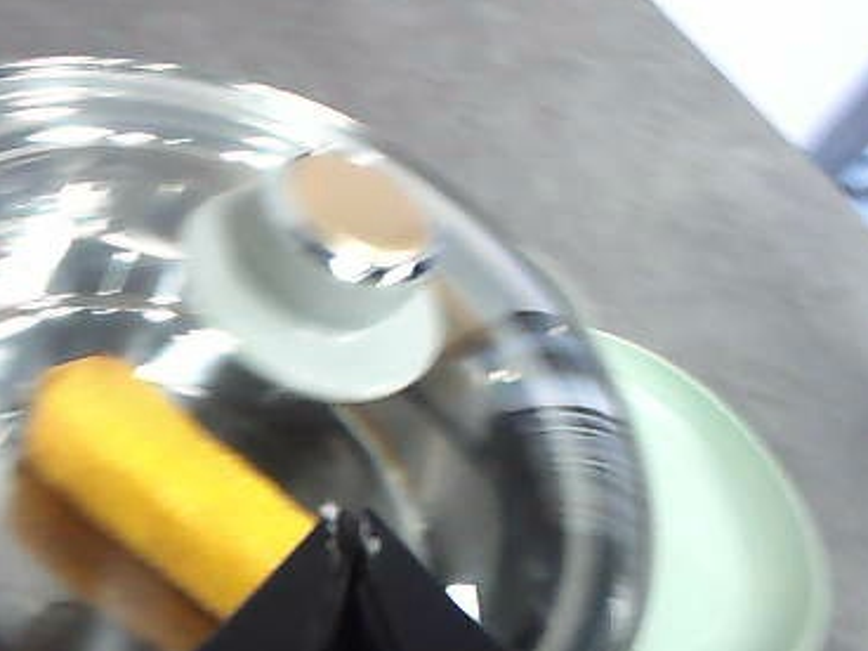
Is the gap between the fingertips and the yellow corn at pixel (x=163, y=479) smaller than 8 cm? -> no
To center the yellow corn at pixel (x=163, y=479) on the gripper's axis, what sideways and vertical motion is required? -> left by 5.0 cm, down by 6.3 cm
